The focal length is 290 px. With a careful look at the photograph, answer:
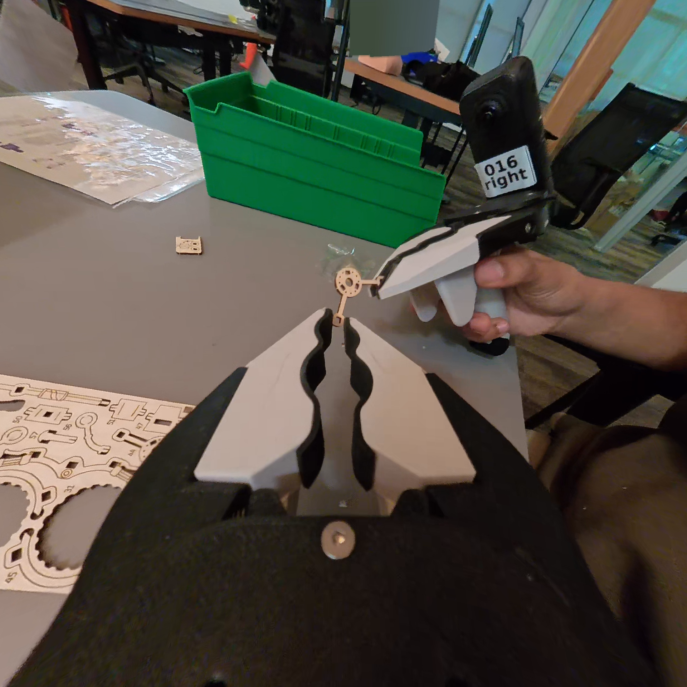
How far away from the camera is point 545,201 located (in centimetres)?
19.1

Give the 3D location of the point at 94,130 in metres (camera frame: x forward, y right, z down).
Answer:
(0.395, -0.342, -0.292)

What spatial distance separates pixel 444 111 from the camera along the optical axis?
125.6cm

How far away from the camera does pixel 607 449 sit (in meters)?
0.245

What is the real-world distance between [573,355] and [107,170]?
207.7 centimetres

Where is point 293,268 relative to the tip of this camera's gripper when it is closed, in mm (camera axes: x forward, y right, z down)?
(154, -53, -65)

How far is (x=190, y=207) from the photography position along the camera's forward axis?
0.333 metres

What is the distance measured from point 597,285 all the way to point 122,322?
391 mm

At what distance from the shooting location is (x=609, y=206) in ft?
10.434

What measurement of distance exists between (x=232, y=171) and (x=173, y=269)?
15.3 centimetres

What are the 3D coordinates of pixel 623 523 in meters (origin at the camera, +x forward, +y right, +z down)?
(0.179, 0.174, 0.112)

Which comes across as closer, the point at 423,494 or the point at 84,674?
the point at 84,674

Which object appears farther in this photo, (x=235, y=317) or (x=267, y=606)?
(x=235, y=317)

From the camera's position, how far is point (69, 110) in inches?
16.51

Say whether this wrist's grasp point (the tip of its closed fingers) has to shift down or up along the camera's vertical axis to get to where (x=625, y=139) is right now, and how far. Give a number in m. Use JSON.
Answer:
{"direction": "up", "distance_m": 1.088}

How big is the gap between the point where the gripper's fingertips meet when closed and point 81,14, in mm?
2525

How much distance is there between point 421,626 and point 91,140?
56.6 cm

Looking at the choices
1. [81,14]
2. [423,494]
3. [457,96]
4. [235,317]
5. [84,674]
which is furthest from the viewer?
[81,14]

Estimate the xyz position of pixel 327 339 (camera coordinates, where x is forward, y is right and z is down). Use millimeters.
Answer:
(116, -6, -2)

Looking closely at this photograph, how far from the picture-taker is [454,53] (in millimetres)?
4738

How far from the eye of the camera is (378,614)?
4.2cm

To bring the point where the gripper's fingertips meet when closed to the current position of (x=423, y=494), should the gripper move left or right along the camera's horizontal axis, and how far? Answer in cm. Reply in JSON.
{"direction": "right", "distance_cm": 1.7}

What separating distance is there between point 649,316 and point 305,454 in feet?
1.175

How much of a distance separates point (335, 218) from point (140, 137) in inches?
12.56

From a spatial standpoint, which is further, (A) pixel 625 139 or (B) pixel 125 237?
(A) pixel 625 139

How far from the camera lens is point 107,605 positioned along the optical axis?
4.6cm

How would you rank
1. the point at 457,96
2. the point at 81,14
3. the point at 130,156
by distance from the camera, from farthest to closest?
the point at 81,14, the point at 457,96, the point at 130,156
